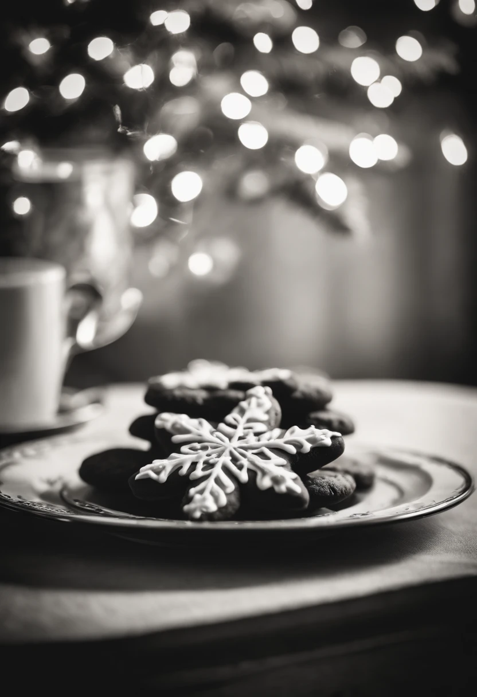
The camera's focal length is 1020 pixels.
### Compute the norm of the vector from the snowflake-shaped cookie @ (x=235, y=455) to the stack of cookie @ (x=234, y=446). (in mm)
6mm

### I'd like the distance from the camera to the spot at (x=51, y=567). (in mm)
405mm

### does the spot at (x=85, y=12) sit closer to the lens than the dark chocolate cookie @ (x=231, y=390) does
no

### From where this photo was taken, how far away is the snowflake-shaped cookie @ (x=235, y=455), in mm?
417mm

